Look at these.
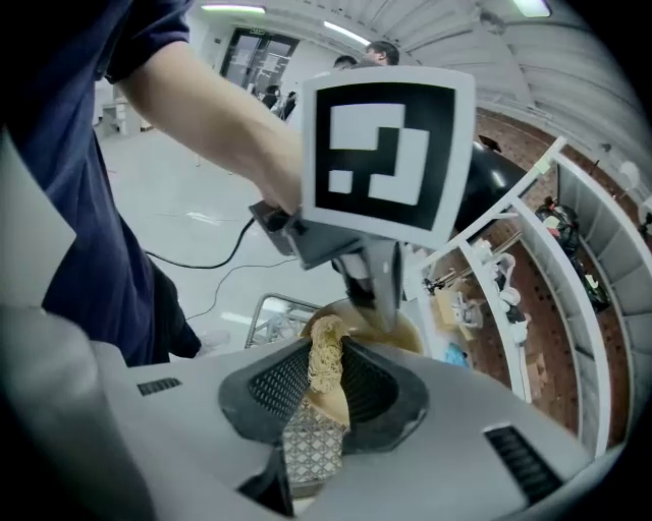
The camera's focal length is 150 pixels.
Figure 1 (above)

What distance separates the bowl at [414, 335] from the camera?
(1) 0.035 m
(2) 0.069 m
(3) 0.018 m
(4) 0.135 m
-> 4
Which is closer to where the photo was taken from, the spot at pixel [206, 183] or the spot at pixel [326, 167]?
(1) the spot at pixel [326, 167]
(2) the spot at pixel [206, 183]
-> 1
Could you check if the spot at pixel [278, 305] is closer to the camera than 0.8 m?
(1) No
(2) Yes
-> 2
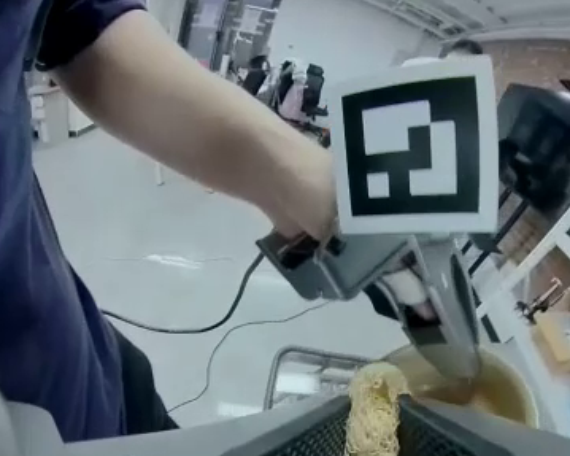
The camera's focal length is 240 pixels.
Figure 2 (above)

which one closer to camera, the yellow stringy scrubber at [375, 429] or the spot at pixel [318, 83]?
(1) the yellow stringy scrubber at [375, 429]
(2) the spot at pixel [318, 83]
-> 1
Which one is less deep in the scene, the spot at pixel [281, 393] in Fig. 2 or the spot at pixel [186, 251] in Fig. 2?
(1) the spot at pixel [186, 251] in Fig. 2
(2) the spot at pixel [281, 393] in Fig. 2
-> 2
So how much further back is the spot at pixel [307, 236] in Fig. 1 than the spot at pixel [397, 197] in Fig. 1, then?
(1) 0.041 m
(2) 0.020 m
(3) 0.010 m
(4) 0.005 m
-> 1
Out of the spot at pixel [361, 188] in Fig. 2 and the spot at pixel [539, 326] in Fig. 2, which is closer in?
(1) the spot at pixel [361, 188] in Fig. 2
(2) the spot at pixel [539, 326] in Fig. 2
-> 1
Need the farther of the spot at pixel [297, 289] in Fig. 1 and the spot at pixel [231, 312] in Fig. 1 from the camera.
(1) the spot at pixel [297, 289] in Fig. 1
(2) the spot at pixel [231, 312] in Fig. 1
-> 1
